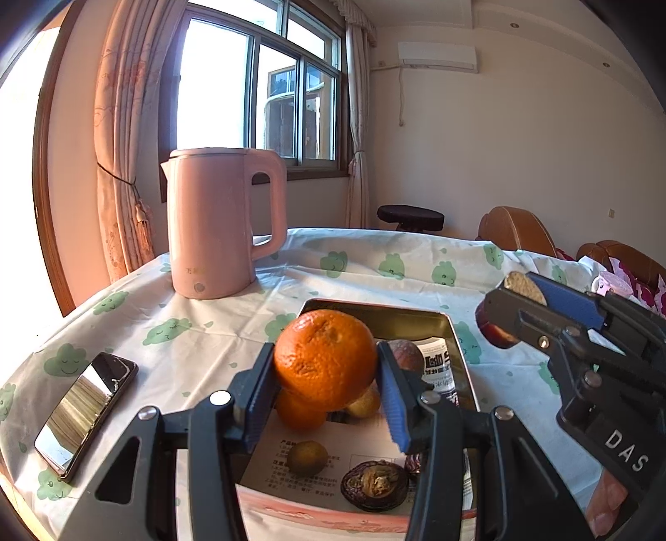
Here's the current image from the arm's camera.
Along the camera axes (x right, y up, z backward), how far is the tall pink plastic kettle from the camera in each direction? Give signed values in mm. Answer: -151, 131, -287
